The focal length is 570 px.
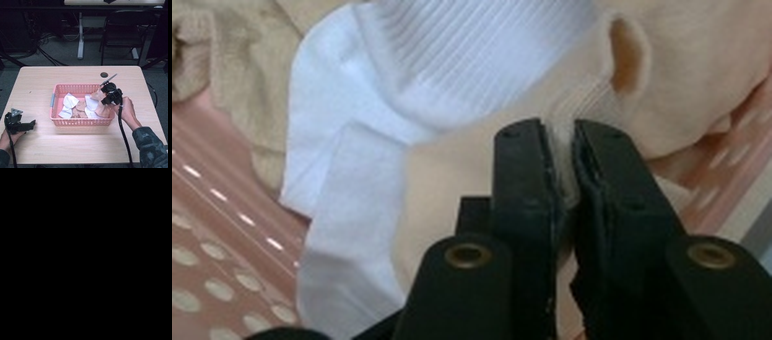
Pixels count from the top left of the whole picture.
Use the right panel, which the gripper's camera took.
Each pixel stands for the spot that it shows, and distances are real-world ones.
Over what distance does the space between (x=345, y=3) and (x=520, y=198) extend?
0.124 meters

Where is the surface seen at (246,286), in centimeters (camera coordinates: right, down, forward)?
(-6.8, 3.5, 17.8)

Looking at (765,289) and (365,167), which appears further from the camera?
(365,167)

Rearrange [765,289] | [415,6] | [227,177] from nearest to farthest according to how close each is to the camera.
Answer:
[765,289]
[415,6]
[227,177]

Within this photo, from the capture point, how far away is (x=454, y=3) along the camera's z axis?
0.180 meters

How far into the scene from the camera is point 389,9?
0.167 metres

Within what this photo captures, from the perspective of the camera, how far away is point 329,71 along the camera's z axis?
0.587ft

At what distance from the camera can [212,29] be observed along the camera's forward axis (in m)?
0.187

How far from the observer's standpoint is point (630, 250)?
0.249 ft

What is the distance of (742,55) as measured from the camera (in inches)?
6.35

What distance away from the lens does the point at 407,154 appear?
17.5 centimetres

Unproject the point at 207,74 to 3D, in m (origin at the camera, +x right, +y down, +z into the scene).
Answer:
(-0.092, -0.034, 0.202)

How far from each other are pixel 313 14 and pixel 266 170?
5.3 centimetres

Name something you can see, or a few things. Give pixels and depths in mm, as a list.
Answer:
- white ribbed sock [467,16]: 181 mm

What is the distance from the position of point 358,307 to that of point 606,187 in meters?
0.125

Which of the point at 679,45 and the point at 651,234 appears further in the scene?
the point at 679,45

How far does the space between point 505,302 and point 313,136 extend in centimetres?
12.9

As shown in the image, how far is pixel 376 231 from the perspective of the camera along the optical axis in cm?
18.1
